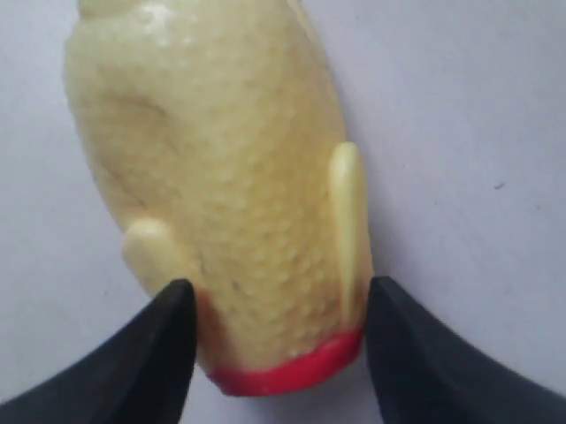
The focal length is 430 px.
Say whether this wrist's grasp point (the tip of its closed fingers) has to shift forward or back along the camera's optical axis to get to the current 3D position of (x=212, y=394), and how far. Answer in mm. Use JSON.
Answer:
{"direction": "forward", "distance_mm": 41}

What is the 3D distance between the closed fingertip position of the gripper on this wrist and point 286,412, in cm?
6.1

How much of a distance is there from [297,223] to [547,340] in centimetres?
11.2

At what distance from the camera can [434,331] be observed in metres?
0.088

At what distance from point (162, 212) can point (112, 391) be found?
50 mm

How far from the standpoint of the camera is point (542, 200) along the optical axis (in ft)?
0.529

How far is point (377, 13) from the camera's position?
0.572 feet

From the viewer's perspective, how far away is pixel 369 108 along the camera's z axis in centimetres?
17.0

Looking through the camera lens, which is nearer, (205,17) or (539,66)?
(205,17)

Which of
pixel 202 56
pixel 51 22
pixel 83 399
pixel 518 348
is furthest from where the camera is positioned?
pixel 51 22

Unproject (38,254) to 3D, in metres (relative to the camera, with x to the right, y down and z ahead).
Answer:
(-0.094, 0.024, 0.171)

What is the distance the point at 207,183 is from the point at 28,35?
0.439 feet

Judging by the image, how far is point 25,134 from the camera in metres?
0.177

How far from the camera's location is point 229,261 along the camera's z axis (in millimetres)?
105

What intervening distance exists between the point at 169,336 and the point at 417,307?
0.055 m

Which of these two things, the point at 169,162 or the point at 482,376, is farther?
the point at 169,162

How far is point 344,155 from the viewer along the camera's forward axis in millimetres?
113

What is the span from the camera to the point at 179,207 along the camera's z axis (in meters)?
0.107

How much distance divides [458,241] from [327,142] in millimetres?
78

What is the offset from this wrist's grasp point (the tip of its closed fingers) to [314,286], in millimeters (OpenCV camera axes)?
(9, -9, -13)

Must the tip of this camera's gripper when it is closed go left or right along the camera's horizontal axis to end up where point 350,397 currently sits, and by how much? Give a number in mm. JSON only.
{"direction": "right", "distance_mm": 25}

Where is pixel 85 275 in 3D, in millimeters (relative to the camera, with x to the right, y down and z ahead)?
(-76, 32, 169)

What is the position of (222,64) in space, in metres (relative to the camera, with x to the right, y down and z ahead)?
(-0.014, -0.029, 0.100)

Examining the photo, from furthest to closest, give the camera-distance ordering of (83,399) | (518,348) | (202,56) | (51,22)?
(51,22) > (518,348) > (202,56) > (83,399)

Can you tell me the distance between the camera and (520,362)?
0.155 metres

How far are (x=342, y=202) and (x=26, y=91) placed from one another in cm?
14.4

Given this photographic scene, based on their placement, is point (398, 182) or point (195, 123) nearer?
point (195, 123)
